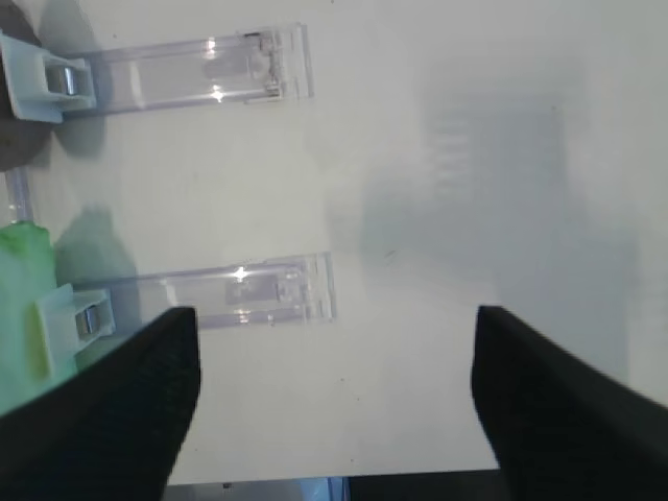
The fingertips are seventeen centimetres off the table.
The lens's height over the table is twenty-nine centimetres.
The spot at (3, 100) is five centimetres above the table.
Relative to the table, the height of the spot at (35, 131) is three centimetres.
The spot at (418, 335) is zero centimetres above the table.
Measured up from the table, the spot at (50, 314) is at four centimetres.
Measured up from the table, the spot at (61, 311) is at four centimetres.
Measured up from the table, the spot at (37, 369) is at five centimetres.
